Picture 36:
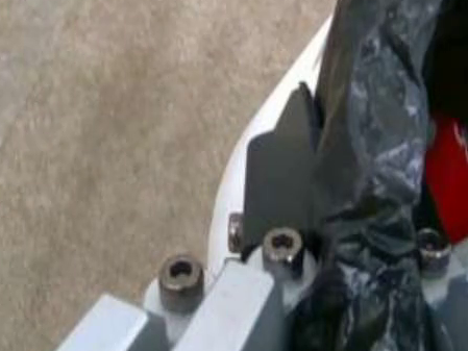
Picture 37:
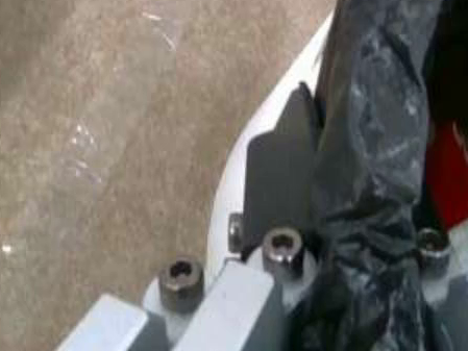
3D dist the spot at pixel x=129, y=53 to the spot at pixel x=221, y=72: 97 millimetres.
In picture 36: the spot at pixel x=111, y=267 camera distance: 476 millimetres.
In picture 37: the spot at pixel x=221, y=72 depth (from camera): 552 millimetres.
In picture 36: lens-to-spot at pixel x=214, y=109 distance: 562 millimetres.
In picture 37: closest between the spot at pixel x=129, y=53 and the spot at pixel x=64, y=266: The spot at pixel x=64, y=266.
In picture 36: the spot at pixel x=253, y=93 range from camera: 583 millimetres.
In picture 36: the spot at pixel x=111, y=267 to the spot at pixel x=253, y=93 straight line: 216 millimetres.
